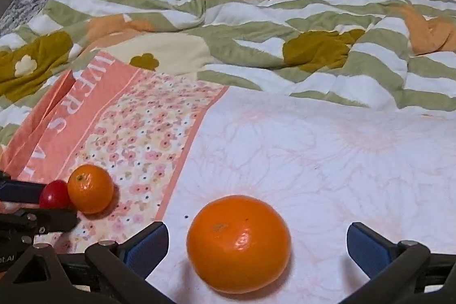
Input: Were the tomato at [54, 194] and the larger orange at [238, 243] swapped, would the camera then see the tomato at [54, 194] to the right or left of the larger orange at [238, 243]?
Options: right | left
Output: right
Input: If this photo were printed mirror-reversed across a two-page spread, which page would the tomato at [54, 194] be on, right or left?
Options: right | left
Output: right
